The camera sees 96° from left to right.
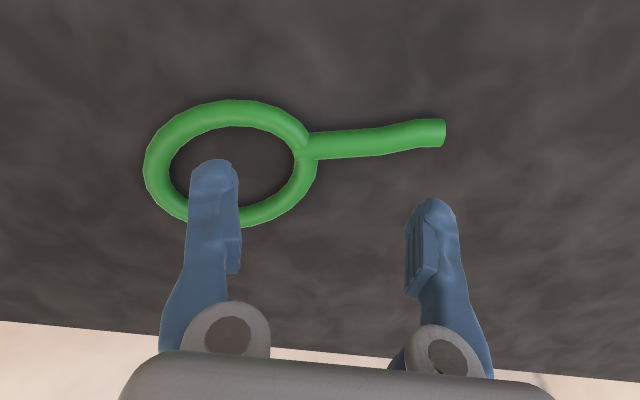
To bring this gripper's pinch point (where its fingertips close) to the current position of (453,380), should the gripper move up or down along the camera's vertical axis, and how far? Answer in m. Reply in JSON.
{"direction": "down", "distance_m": 0.031}

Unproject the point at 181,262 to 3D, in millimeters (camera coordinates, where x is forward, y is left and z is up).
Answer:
(268, 128, -58)

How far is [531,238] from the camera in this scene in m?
0.258

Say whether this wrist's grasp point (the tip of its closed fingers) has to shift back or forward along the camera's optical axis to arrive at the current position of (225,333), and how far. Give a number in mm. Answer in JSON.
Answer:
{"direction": "back", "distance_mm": 62}

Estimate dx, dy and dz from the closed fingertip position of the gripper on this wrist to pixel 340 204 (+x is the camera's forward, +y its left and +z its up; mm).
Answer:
(108, -14, -4)

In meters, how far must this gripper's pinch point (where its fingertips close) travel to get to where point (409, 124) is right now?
0.090

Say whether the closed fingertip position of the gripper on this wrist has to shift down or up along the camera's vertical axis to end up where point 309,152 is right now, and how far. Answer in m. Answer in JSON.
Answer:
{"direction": "up", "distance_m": 0.030}

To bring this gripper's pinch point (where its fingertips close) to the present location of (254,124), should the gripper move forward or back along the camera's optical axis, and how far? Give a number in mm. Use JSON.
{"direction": "forward", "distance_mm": 50}

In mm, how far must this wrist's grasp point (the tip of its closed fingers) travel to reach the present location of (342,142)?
69

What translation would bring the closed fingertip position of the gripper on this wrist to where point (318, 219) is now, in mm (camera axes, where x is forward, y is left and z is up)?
(117, 4, -16)

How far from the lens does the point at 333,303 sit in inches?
12.21

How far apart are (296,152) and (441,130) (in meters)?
0.090

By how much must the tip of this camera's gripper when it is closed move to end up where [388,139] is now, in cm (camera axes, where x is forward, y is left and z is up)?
(5.6, -4.0, 3.7)

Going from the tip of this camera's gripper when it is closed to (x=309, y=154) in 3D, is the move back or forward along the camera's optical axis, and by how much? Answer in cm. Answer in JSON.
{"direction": "forward", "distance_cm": 6.1}

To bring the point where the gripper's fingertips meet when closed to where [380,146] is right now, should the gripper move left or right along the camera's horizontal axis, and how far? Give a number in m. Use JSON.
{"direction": "right", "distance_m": 0.035}

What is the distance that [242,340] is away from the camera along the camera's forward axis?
0.198 feet

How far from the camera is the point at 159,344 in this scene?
60 millimetres

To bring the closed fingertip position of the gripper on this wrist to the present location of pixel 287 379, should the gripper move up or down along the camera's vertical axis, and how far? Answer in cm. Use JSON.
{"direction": "down", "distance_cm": 2.7}

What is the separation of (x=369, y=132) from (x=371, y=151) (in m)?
0.012
